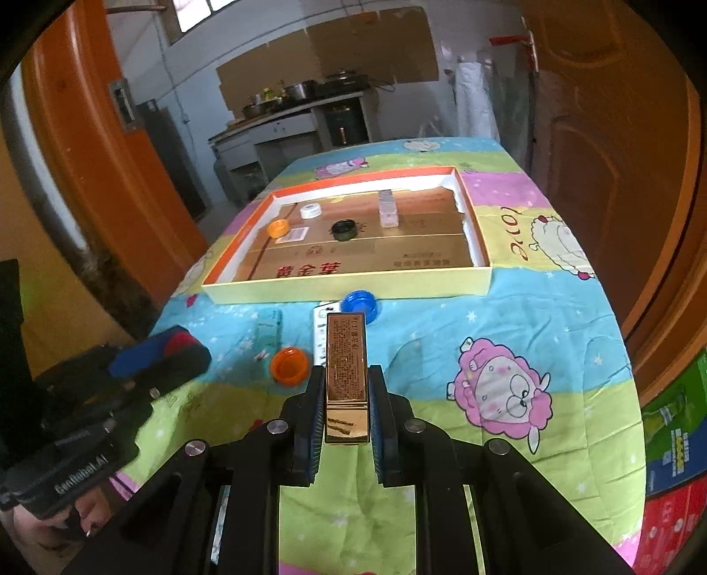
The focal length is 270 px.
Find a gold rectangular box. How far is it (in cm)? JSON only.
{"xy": [347, 363], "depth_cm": 11.6}
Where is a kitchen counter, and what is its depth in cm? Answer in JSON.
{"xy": [282, 114], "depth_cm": 141.8}
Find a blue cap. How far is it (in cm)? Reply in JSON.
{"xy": [360, 303], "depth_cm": 23.2}
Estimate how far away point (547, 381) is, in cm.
15.3
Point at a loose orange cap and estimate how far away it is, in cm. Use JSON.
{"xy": [289, 365], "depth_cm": 21.3}
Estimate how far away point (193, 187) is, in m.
2.42
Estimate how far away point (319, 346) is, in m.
0.21
